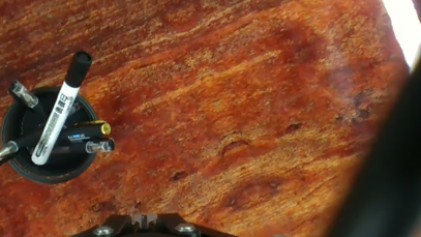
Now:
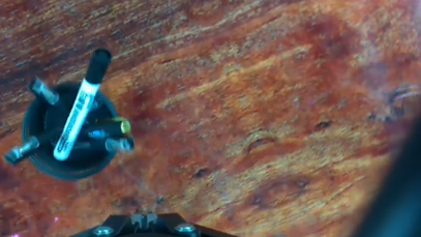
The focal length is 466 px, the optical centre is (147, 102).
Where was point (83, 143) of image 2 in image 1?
[61, 147]
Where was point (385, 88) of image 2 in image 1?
[351, 91]
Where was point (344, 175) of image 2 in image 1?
[314, 175]
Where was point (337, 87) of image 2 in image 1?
[306, 91]
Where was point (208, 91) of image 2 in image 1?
[184, 95]
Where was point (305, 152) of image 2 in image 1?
[277, 154]
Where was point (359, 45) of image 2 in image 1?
[325, 50]
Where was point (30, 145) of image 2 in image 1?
[9, 149]
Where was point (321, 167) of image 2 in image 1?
[292, 168]
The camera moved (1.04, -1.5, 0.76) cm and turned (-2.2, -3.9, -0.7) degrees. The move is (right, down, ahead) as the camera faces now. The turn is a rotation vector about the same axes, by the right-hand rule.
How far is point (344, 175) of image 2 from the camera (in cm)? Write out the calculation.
Match in image 1: (314, 175)
Lens distortion: small
With the camera's turn undone = (314, 175) rotated by (2.2, 3.9, 0.7) degrees = (349, 161)
Disparity in y = 161 − 175 = -14 px
Pixels from centre = 161 − 102 = 59 px
Depth = (focal length × move down − pixels from centre × move ahead) ÷ disparity = (466 × (-1.5) − 59 × 0.76) ÷ (-14) = (-699 − 44.84) ÷ (-14) = -743.84 ÷ (-14) = 53.1 cm
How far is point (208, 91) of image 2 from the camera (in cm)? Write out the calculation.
Match in image 1: (184, 95)
Lens distortion: small
With the camera's turn undone = (184, 95) rotated by (2.2, 3.9, 0.7) degrees = (216, 78)
Disparity in y = 78 − 91 = -13 px
Pixels from centre = 78 − 102 = -24 px
Depth = (focal length × move down − pixels from centre × move ahead) ÷ disparity = (466 × (-1.5) − (-24) × 0.76) ÷ (-13) = (-699 − (-18.24)) ÷ (-13) = -680.76 ÷ (-13) = 52.4 cm
